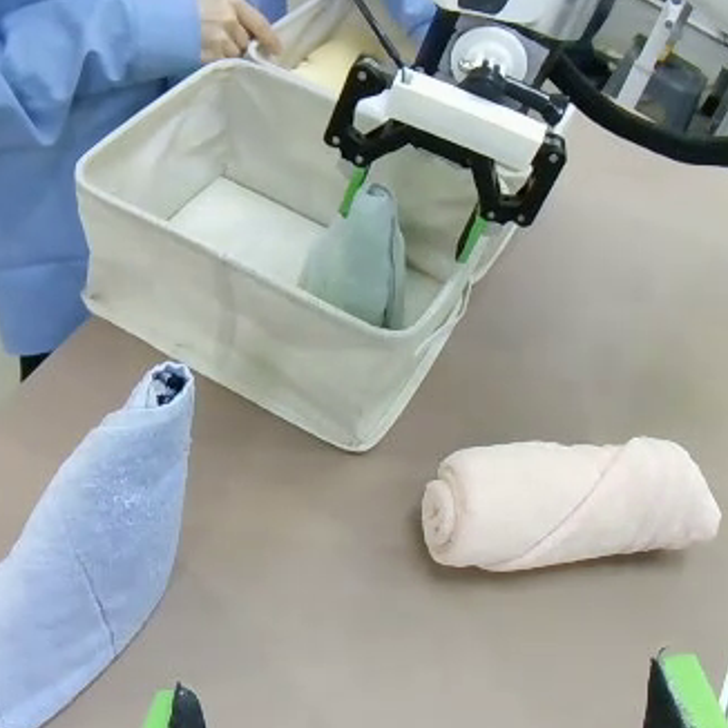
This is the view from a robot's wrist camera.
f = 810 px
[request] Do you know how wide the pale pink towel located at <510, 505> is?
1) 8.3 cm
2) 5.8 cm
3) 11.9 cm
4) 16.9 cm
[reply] 1) 8.3 cm
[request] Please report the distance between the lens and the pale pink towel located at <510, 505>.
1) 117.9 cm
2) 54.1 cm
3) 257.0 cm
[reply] 2) 54.1 cm
